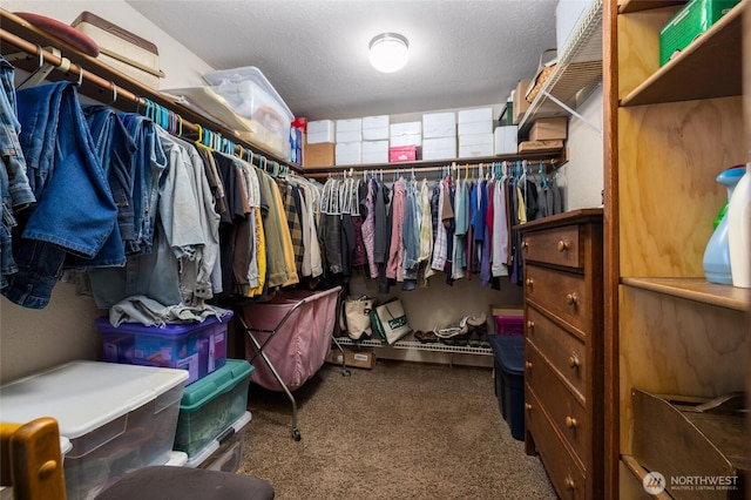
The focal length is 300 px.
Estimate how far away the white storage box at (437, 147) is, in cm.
235.9
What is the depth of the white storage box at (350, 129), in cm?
251.2
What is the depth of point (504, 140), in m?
2.219
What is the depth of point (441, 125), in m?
2.365
